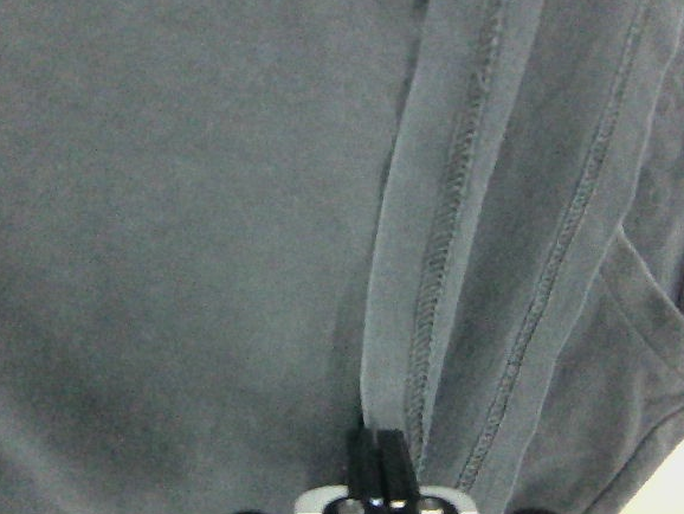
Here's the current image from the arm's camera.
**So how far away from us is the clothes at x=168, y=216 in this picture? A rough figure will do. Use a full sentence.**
From the viewpoint of this photo, the clothes at x=168, y=216 is 0.15 m away.

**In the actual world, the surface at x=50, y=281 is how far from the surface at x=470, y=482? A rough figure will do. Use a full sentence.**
The surface at x=50, y=281 and the surface at x=470, y=482 sit about 0.14 m from each other.

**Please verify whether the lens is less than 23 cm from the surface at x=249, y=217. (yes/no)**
yes

